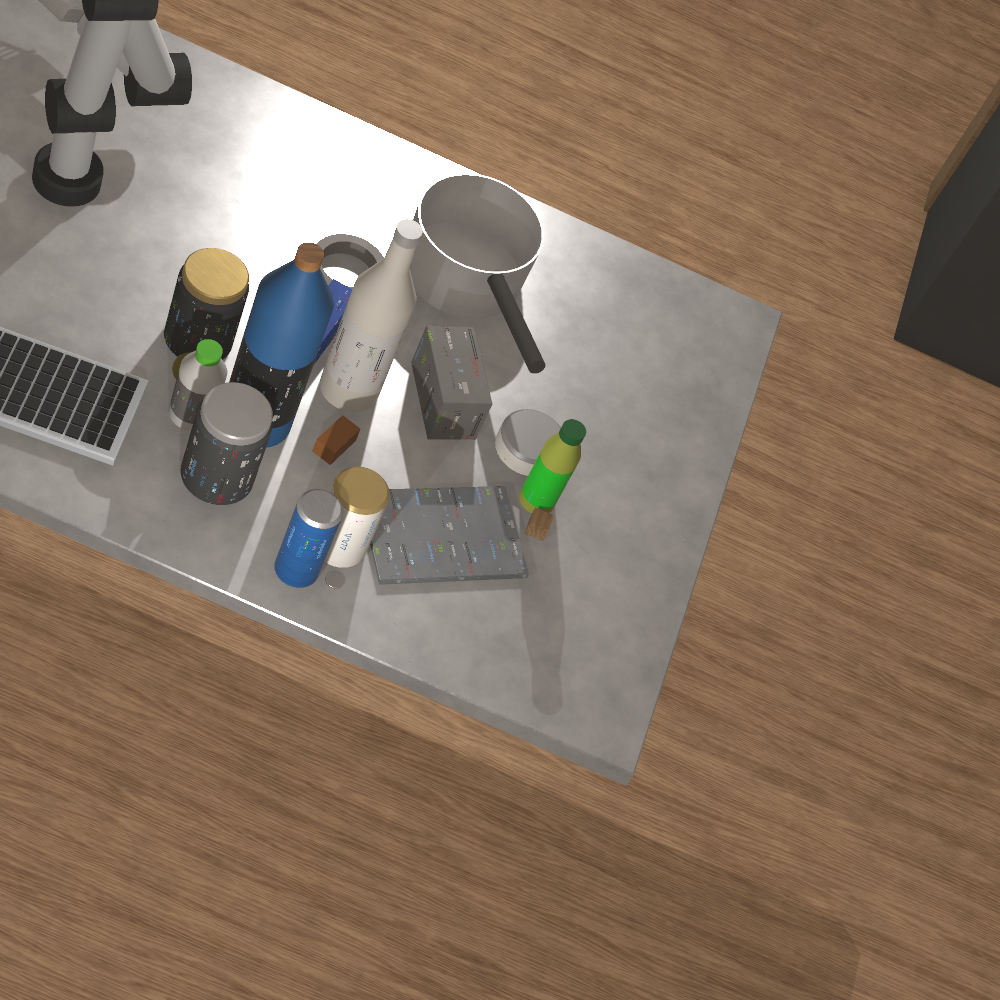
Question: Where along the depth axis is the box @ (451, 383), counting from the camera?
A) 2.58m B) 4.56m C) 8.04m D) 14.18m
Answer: A)

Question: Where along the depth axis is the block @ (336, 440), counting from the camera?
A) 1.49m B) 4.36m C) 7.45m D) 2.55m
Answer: D)

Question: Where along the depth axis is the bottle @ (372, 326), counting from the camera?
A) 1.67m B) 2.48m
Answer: B)

